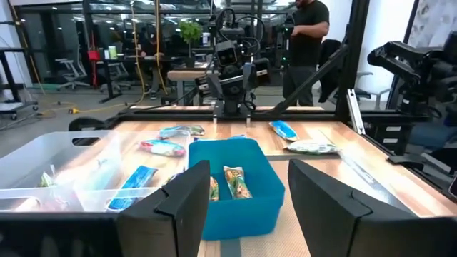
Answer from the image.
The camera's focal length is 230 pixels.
1. sideways and vertical correction to aim the gripper at the Chewy bar near (233, 173)?
Left 0.5 centimeters; down 15.7 centimeters.
2. What is the distance between the camera and the Chewy bar near (233, 173)?
41.3 centimeters.
